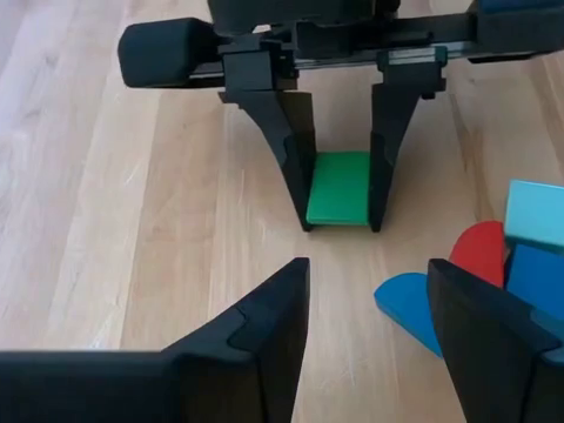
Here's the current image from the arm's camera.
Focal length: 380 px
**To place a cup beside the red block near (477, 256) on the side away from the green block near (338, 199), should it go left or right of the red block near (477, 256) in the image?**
Right.

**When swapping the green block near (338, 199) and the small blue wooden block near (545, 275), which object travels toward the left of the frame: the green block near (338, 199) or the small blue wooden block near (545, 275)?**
The small blue wooden block.

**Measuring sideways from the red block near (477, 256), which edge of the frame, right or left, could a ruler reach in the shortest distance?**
Right.

